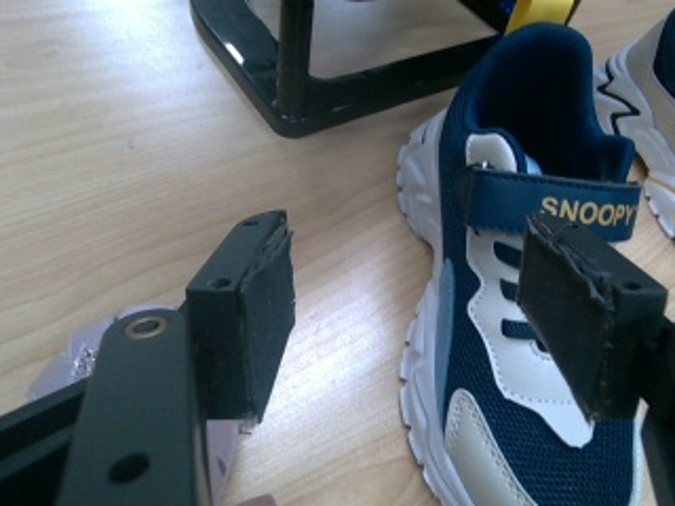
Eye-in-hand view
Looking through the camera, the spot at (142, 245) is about 22.3 centimeters away.
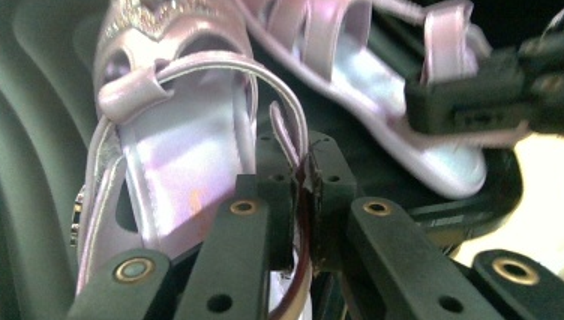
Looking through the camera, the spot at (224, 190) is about 11.6 centimeters away.
